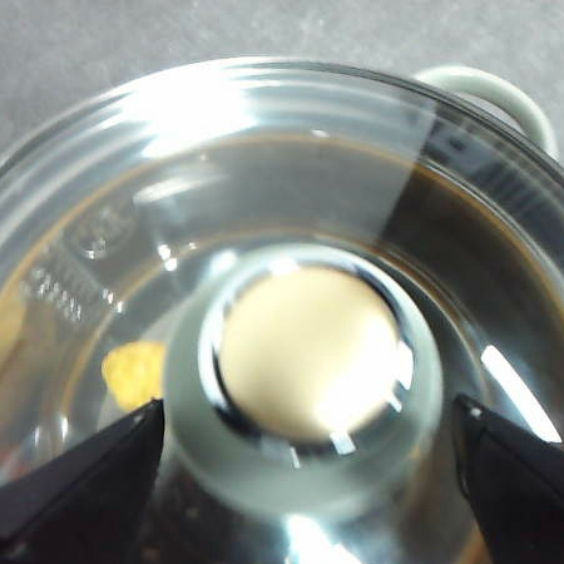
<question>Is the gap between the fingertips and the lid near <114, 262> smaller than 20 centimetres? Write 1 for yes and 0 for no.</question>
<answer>1</answer>
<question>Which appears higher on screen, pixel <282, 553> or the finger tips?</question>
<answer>the finger tips</answer>
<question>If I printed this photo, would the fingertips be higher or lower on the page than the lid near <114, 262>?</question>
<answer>lower</answer>
